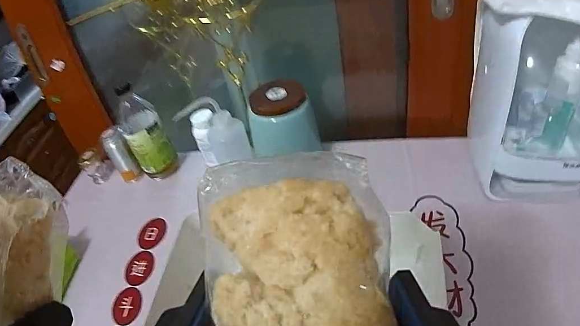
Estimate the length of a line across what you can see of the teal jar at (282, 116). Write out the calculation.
Actual size ≈ 9.8 cm
Endpoints: (248, 122), (313, 112)
Apparent size = √((313 − 248)² + (122 − 112)²) = 66 px
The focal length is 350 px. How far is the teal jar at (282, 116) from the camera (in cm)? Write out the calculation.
Distance from the camera = focal length × actual size / apparent size = 350 × 9.8 / 66 = 52.0 cm
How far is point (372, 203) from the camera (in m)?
0.12
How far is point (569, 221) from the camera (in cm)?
41.9
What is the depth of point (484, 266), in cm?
40.4
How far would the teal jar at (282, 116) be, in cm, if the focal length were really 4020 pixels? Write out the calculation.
Distance from the camera = focal length × actual size / apparent size = 4020 × 9.8 / 66 = 596.9 cm
